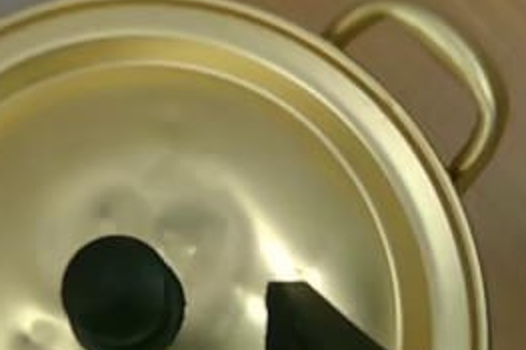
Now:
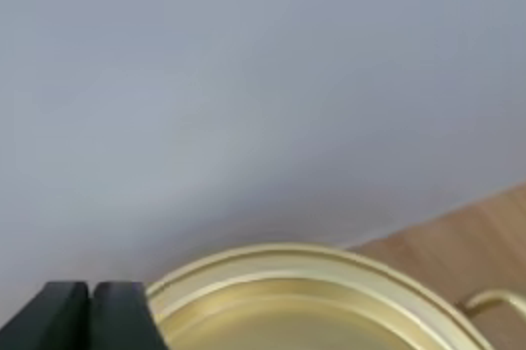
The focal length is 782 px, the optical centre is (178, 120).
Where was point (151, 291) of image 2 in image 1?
out of view
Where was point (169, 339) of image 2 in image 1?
out of view
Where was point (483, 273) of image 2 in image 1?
out of view
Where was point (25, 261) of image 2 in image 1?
out of view
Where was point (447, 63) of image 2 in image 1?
out of view
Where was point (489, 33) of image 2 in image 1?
out of view
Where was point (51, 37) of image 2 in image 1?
out of view
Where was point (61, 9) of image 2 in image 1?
out of view
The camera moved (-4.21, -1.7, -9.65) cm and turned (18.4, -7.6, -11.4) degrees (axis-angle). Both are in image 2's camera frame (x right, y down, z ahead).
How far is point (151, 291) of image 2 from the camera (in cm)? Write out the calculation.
Match in image 1: out of view, so can't triangulate
Estimated depth ≈ 30.8 cm
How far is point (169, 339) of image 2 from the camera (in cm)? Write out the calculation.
Match in image 1: out of view, so can't triangulate
Estimated depth ≈ 30.3 cm
